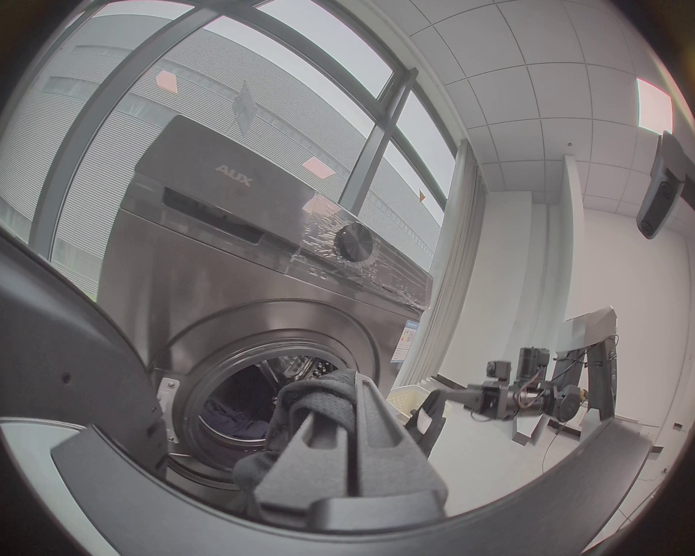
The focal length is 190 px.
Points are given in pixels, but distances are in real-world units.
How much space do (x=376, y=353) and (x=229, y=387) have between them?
0.467m

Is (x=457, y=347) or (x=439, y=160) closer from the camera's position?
(x=439, y=160)

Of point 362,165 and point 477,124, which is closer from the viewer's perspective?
point 362,165

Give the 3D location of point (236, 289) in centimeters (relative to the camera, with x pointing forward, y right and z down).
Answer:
(20.1, -13.0, 1.5)

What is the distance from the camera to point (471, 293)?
2.239 meters

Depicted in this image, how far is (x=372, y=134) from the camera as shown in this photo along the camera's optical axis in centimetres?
118.5

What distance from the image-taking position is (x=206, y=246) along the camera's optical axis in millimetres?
173

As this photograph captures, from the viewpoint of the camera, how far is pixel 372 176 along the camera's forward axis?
110.1 centimetres

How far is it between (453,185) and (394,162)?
86.4 centimetres

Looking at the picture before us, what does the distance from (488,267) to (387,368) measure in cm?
254.4

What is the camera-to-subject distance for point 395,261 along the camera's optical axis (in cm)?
36.0

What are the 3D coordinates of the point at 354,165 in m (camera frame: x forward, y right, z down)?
(1.187, 0.051, -0.775)

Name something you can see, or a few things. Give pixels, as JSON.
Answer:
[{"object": "fabric", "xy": [319, 405]}]

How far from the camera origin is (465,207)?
5.905 ft

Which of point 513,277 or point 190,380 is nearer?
point 190,380

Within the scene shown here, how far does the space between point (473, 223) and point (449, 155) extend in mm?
895

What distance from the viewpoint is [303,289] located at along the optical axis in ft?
0.828

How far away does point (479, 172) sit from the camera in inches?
80.13
